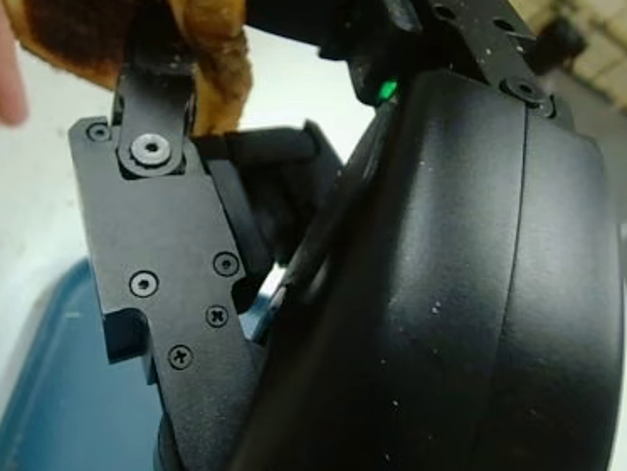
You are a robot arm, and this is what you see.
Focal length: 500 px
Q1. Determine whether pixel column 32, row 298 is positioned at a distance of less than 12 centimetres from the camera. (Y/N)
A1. N

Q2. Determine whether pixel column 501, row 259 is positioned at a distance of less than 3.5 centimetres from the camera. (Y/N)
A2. N

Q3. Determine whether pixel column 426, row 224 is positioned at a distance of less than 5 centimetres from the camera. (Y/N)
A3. N

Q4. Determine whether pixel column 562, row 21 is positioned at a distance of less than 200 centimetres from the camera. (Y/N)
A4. N

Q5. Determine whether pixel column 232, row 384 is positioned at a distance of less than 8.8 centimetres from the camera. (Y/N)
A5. Y

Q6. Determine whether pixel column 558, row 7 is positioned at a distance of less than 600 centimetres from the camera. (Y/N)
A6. Y

